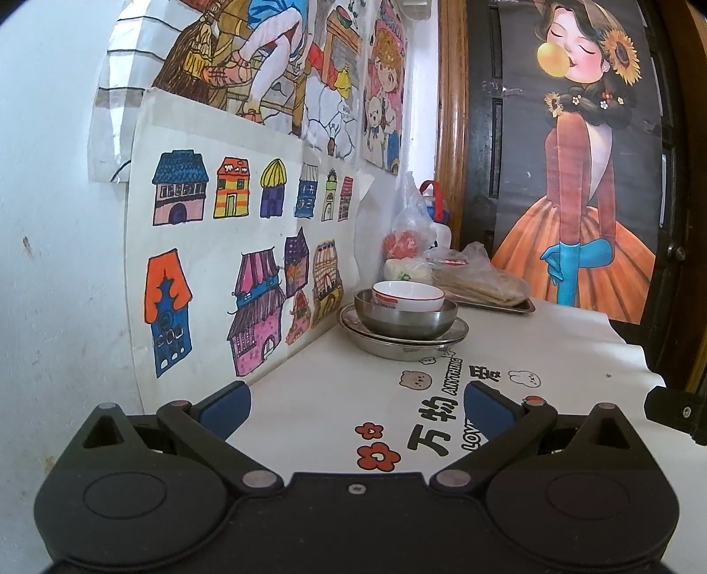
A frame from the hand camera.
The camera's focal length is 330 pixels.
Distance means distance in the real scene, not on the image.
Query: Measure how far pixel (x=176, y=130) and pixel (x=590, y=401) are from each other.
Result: Somewhere around 452 millimeters.
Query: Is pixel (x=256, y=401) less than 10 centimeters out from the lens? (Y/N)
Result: N
